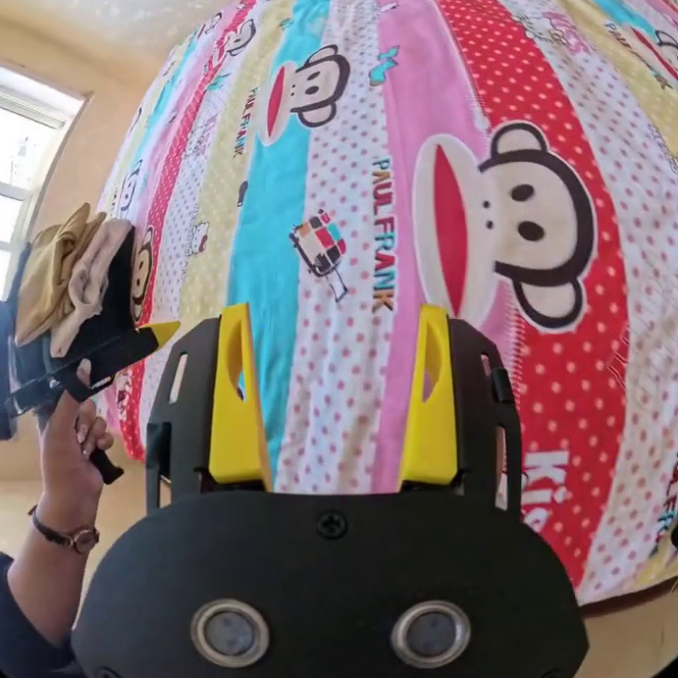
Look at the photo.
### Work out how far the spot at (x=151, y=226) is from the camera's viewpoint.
42.3cm

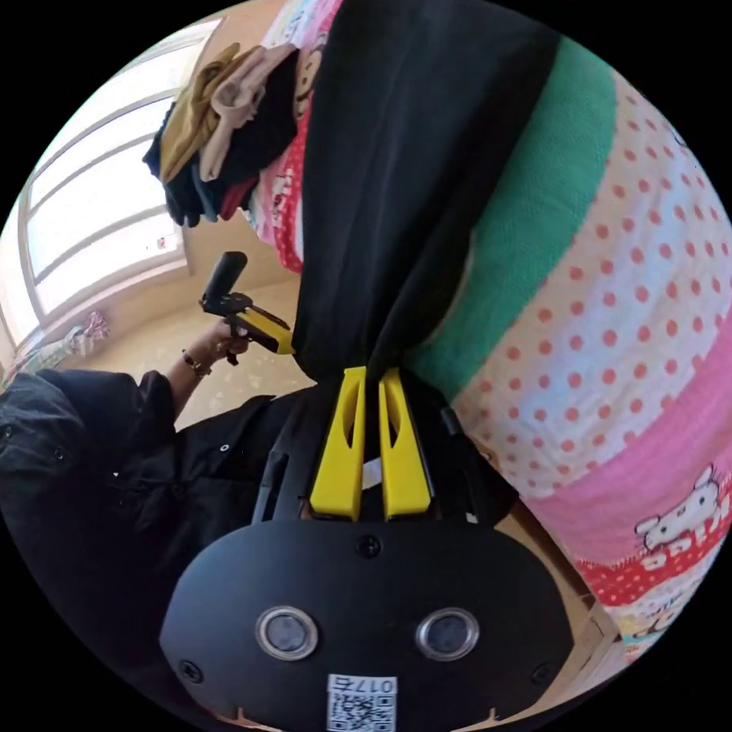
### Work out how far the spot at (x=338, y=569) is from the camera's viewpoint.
3.7cm

